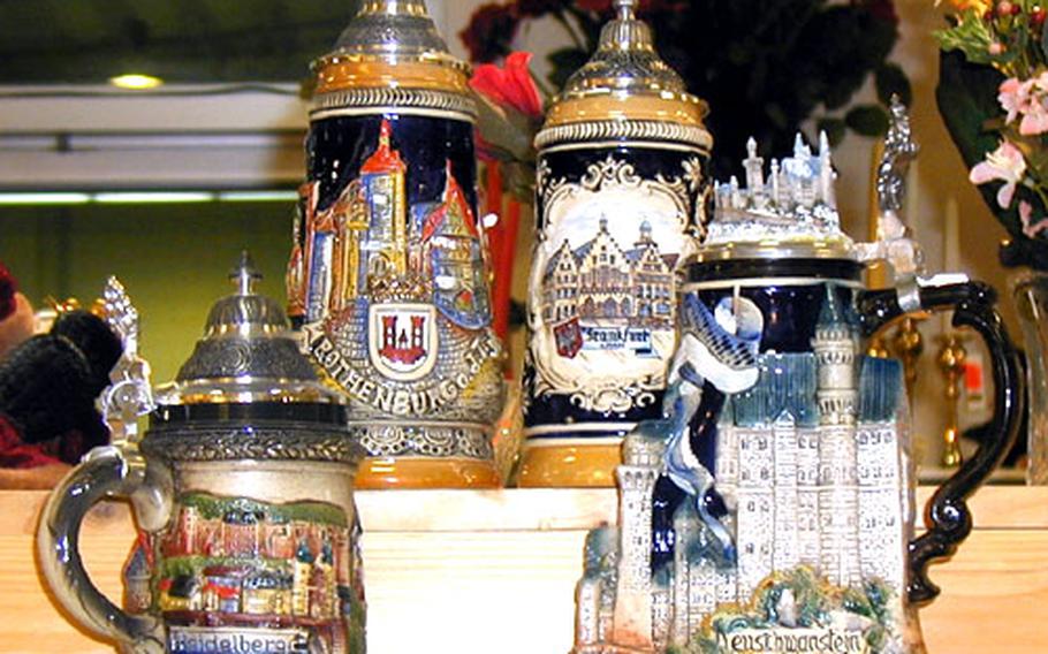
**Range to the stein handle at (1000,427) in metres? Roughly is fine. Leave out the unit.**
1.6

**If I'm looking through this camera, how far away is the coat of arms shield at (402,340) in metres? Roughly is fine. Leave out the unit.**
1.8

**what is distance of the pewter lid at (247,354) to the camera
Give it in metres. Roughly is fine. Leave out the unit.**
1.7

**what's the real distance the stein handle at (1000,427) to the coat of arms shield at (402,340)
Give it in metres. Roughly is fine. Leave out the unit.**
0.3

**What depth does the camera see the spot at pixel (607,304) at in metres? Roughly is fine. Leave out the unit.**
1.8

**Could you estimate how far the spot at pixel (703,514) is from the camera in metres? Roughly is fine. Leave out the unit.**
1.6

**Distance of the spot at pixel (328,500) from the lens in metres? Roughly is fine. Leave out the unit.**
1.7

